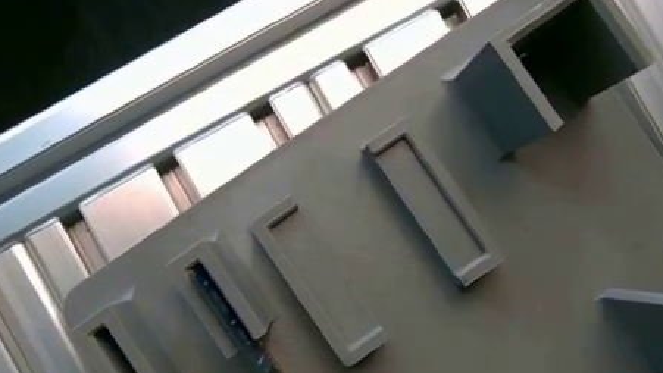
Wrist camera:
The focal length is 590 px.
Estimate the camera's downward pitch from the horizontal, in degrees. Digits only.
82
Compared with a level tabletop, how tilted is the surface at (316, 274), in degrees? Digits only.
12
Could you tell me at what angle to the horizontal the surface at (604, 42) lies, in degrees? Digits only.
88
